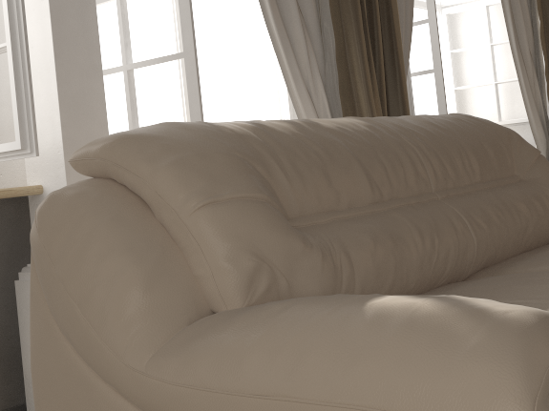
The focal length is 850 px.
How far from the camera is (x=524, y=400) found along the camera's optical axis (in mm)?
1044

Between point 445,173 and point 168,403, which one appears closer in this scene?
point 168,403

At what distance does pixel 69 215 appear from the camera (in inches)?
62.9

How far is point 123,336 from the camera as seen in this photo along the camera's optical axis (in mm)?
1452

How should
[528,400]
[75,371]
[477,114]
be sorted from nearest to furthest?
[528,400] → [75,371] → [477,114]

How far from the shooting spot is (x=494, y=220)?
2296mm

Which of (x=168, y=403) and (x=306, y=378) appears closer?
(x=306, y=378)

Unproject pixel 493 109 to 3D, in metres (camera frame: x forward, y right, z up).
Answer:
(6.04, 1.56, 0.69)

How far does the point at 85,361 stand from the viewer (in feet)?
5.03

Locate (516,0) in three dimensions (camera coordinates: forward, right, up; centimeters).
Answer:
(495, 143, 121)

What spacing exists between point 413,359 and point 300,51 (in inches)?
84.8

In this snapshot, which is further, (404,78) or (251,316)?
(404,78)

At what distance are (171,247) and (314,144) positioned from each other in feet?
1.65

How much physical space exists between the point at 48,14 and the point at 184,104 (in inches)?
48.8

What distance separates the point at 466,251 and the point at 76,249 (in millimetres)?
1019

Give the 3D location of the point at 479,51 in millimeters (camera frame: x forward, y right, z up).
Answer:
(6049, 1474, 1111)

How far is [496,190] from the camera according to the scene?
8.15 feet

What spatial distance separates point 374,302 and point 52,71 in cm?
173

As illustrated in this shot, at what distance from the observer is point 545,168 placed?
2.78 m

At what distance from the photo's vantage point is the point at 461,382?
1.09 metres

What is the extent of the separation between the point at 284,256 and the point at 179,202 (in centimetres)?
21

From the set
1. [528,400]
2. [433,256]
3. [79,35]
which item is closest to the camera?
[528,400]

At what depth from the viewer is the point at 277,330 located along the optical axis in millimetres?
1300
